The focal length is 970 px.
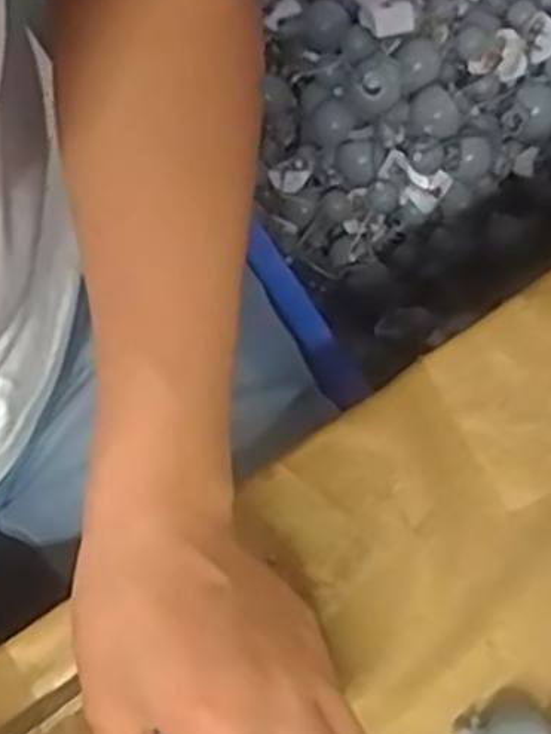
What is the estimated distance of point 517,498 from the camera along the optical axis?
379mm

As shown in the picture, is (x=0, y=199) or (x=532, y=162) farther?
(x=532, y=162)

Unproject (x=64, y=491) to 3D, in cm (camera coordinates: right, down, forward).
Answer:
(-10.2, 6.1, 47.2)

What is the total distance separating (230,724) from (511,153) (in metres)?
0.575

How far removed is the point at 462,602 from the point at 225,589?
0.117 metres

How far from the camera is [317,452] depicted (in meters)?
0.388

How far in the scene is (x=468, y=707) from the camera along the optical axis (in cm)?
35.5

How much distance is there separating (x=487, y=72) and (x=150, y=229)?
46.7 centimetres

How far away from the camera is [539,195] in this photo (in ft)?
2.418

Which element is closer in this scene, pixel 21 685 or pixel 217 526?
pixel 217 526

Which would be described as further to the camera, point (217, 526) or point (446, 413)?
point (446, 413)

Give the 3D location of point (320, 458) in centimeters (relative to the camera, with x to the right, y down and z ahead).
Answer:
(1.8, 3.7, 38.7)

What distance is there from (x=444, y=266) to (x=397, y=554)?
0.389 meters

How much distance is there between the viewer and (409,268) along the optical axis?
731 mm

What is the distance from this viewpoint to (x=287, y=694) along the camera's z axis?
281 millimetres

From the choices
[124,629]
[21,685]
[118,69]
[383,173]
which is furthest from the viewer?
[383,173]

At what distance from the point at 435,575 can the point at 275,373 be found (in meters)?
0.147

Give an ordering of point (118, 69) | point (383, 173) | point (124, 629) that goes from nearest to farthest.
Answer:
point (124, 629)
point (118, 69)
point (383, 173)

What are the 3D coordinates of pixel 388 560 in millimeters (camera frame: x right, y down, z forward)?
(44, 76, 372)

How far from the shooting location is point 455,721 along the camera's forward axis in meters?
0.354

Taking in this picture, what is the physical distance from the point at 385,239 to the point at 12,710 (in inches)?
19.09

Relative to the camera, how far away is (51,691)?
362 mm

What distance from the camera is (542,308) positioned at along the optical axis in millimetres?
407
